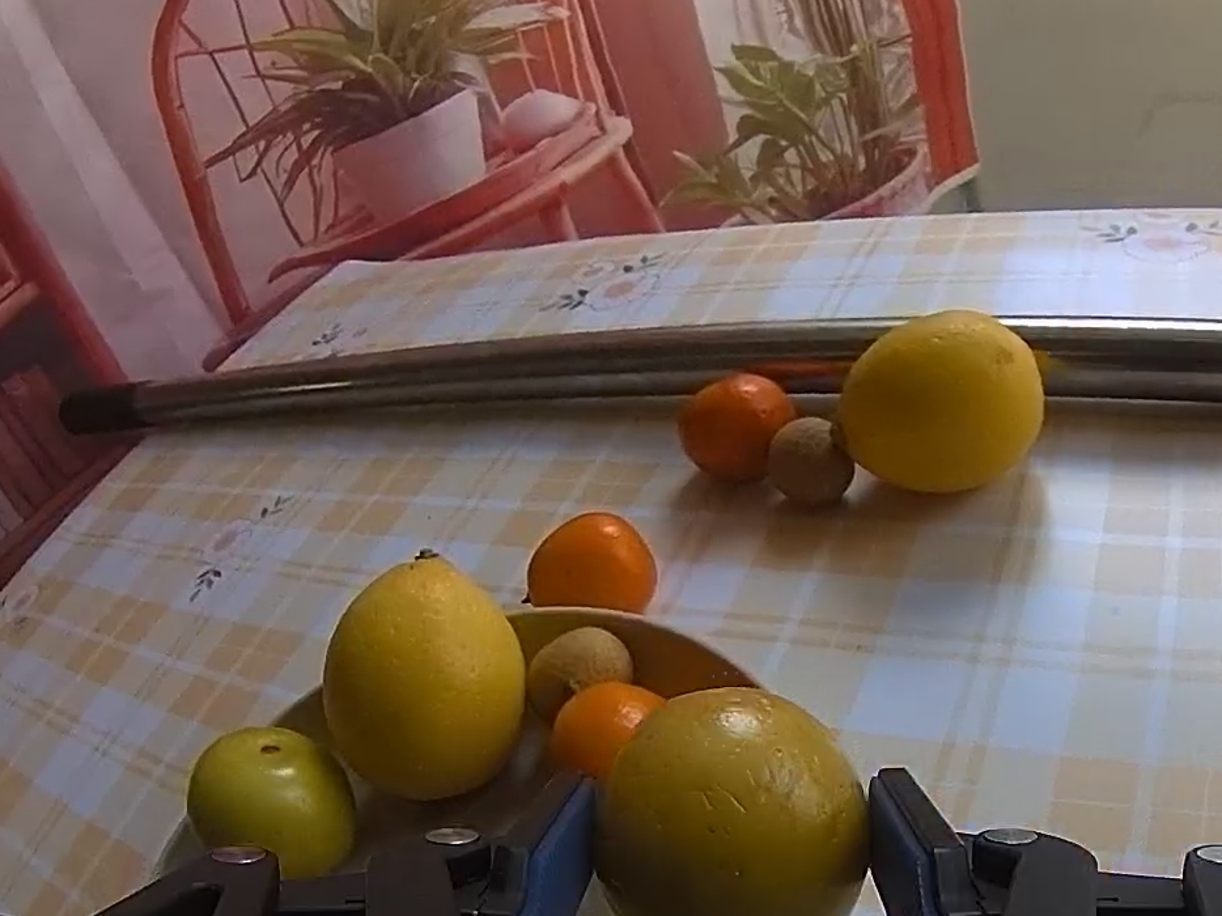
Question: Which side edge, right or left, could the small brown round fruit at (810, 461) reach with the shorter sideways trip?
Answer: right

Question: Which side edge, right or left, would the small brown round fruit at (810, 461) leave the frame through if it took the shortest horizontal path out?
Answer: right

